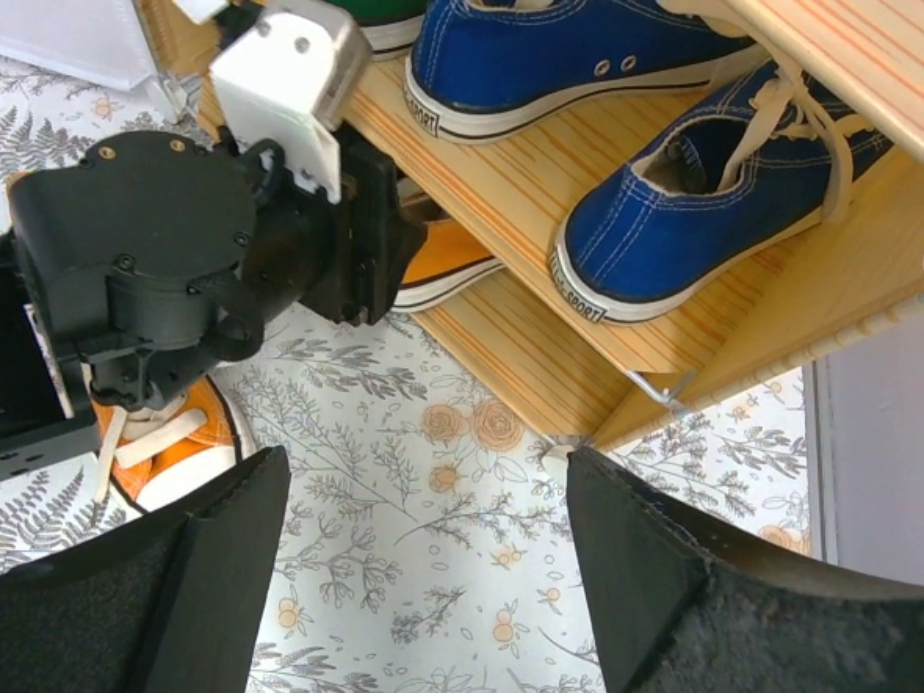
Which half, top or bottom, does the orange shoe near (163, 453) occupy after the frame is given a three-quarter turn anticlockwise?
Top.
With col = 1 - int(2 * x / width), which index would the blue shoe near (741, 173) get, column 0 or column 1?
Column 0.
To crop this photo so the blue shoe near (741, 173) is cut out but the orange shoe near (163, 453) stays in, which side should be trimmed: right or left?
Right.
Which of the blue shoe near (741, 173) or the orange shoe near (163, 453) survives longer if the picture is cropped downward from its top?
The orange shoe.
